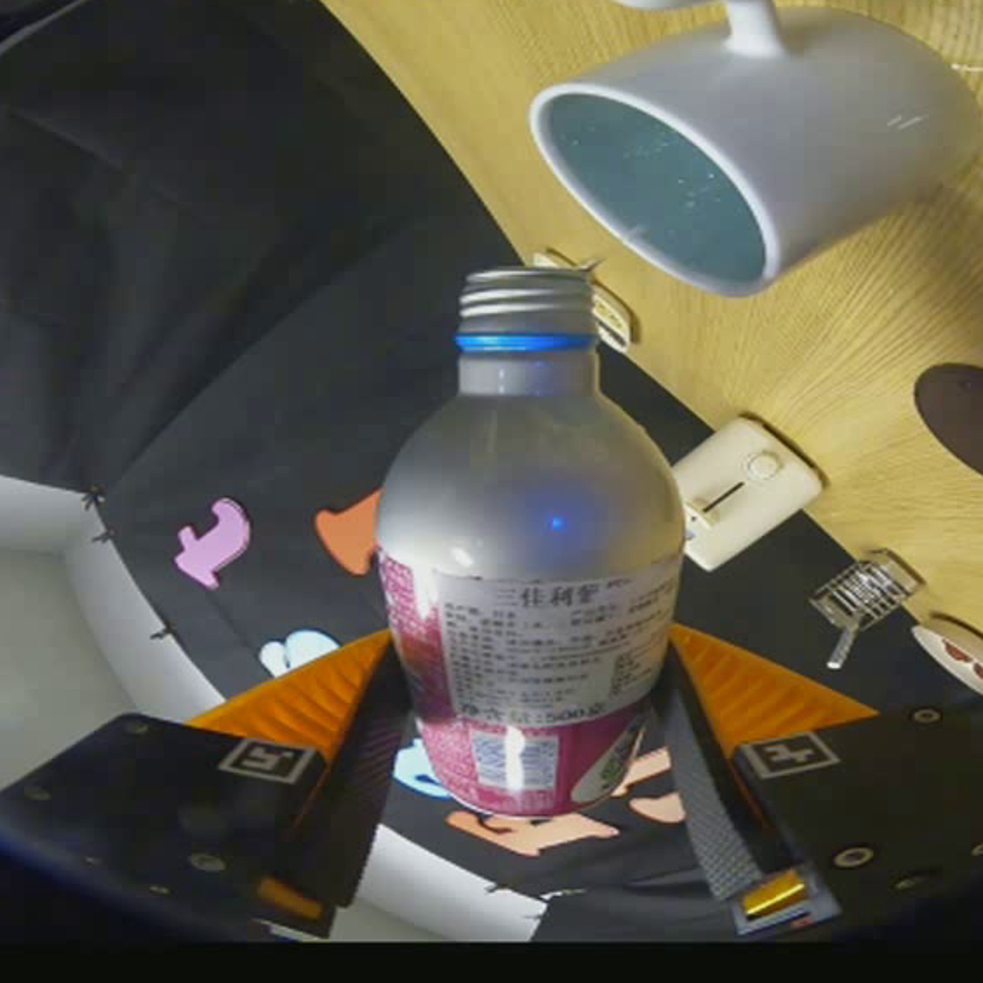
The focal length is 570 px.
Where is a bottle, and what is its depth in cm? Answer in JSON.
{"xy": [533, 503], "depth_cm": 9.3}
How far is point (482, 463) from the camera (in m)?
0.097
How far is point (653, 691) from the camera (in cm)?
12.1
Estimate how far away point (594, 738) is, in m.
0.106
